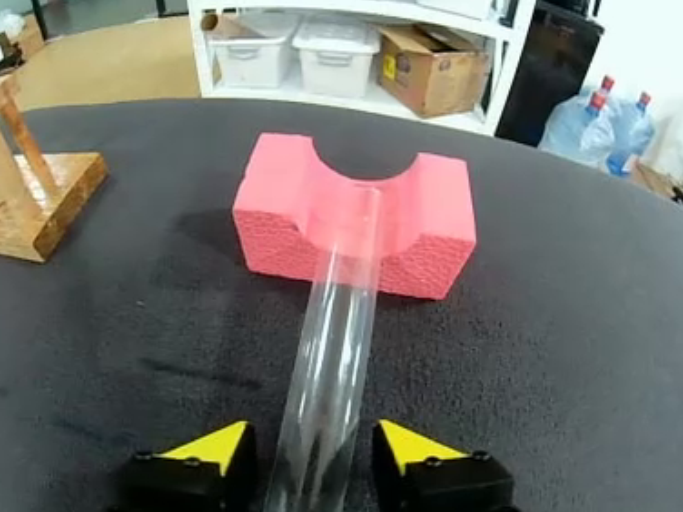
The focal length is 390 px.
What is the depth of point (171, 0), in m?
2.445
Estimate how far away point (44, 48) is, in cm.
248.6
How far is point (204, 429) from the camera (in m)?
0.117
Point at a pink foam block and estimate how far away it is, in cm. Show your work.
Pixel: (287, 229)
Edge pixels: (235, 199), (476, 233)
Size in pixels = √((476 - 235)² + (233 - 199)²) = 243 px
Real size ≈ 8.0 cm
Depth = focal length · real size / size in pixels = 390 · 8.0 / 243 = 12.8 cm
